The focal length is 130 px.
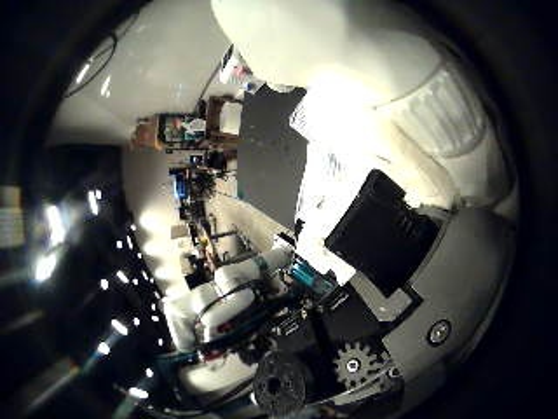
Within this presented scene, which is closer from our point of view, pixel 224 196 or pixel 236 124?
pixel 236 124

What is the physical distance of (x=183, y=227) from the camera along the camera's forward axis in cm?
456.6

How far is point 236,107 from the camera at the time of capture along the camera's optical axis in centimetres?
94.7

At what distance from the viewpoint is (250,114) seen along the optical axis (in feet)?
1.864

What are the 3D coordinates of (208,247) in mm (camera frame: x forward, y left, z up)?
(2292, 1316, -776)

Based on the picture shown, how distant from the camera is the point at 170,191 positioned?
428.9 centimetres

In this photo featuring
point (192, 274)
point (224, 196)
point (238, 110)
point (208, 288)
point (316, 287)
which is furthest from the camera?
point (224, 196)

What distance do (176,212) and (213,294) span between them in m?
5.711

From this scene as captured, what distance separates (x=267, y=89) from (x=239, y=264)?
74.0cm

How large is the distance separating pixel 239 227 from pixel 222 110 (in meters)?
2.221

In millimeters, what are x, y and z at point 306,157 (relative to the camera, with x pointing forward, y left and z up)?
(374, -87, 146)

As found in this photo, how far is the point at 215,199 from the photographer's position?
3.936m

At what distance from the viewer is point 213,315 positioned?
297 mm

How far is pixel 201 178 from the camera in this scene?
155.51 inches

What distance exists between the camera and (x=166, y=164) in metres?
4.014

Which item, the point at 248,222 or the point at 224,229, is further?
the point at 224,229

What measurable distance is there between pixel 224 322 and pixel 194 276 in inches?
80.08

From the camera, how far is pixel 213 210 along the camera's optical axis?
13.992 feet

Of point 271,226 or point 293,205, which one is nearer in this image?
point 293,205

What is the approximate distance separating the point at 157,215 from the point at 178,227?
3.459 feet

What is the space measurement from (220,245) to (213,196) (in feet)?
5.387

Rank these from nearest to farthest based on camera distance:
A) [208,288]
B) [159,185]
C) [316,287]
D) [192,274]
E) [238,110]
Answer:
[208,288]
[316,287]
[238,110]
[192,274]
[159,185]

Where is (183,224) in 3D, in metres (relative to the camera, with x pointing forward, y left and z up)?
(4.840, 3.950, -0.750)
